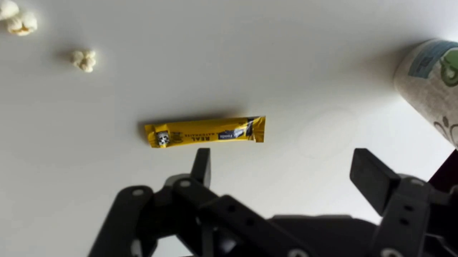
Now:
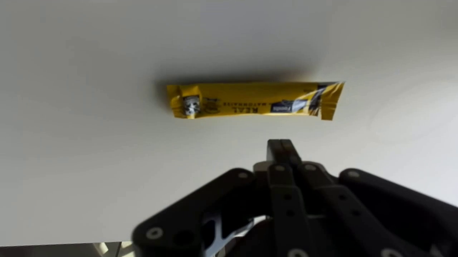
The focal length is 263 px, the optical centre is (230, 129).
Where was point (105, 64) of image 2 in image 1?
[102, 113]
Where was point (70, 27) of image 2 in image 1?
[80, 92]
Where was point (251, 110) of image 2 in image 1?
[205, 139]
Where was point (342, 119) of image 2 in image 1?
[274, 141]
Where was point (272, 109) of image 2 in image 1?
[219, 137]
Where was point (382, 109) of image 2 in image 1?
[301, 132]
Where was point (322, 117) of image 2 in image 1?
[256, 141]
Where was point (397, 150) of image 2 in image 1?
[324, 163]
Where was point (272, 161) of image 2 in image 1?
on the gripper
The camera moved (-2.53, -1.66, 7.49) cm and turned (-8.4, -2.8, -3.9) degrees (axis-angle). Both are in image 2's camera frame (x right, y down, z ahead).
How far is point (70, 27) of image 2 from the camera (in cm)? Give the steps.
Match in image 1: (80, 92)
Lens distortion: small
With the camera's turn undone = (80, 92) rotated by (8.4, 2.8, 3.9) degrees = (96, 43)
Disparity in x = 96 - 70 = 26 px
Pixels from centre = 96 - 230 = -134 px
Depth = (focal length * move right - pixels from centre * move ahead) / disparity = (263 * (-2.53) - (-134) * 7.49) / 26 = (-665.39 - (-1003.66)) / 26 = 338.27 / 26 = 13.0 cm
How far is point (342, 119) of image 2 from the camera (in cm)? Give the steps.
Match in image 1: (274, 141)
Lens distortion: small
With the camera's turn undone = (274, 141) rotated by (8.4, 2.8, 3.9) degrees = (288, 106)
Disparity in x = 288 - 342 = -54 px
Pixels from centre = 288 - 230 = 58 px
Depth = (focal length * move right - pixels from centre * move ahead) / disparity = (263 * (-2.53) - 58 * 7.49) / (-54) = (-665.39 - 434.42) / (-54) = -1099.81 / (-54) = 20.4 cm
